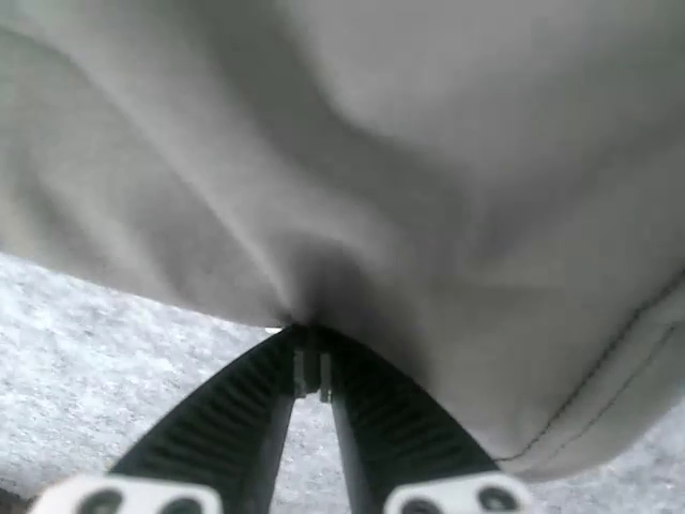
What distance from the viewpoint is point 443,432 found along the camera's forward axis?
0.093m

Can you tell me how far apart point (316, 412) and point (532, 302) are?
0.224ft

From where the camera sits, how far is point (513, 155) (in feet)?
0.278

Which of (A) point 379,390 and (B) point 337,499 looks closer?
(A) point 379,390

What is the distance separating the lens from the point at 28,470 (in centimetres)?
19.5

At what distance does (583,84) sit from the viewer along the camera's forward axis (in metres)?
0.075

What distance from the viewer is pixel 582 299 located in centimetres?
10.1

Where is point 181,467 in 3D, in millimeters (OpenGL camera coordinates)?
(-29, -36, -82)

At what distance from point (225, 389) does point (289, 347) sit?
1.9 cm

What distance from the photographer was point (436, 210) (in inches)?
3.74

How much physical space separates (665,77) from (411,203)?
0.148ft

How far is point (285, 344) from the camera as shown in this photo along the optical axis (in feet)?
0.377

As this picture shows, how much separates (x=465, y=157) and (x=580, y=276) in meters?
0.035

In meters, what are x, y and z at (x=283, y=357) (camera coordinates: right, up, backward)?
(-0.016, -0.023, -0.111)

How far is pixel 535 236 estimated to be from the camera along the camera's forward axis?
93 millimetres

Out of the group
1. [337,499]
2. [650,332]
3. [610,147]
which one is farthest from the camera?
[337,499]

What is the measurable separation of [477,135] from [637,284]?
0.150 feet

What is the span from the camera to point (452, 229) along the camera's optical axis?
97 millimetres

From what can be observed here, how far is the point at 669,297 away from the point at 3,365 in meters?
0.178

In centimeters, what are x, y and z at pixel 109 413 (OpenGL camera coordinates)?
(-7.8, -5.0, -15.5)

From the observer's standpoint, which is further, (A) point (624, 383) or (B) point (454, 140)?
(A) point (624, 383)

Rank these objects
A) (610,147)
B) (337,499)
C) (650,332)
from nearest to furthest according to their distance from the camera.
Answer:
1. (610,147)
2. (650,332)
3. (337,499)

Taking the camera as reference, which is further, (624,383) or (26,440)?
(26,440)
